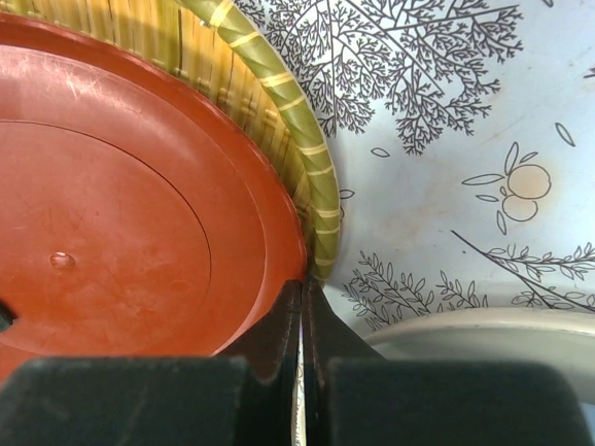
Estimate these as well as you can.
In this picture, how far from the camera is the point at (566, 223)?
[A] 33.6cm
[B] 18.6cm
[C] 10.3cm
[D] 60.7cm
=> [C] 10.3cm
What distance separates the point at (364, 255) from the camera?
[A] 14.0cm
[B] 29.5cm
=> [A] 14.0cm
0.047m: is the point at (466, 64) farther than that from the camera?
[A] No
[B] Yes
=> [B] Yes
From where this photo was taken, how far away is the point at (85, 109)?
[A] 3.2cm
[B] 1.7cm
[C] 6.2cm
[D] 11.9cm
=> [D] 11.9cm
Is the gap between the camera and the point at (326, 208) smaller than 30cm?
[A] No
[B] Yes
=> [B] Yes
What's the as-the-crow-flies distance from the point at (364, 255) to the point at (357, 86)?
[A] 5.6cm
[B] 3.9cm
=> [A] 5.6cm
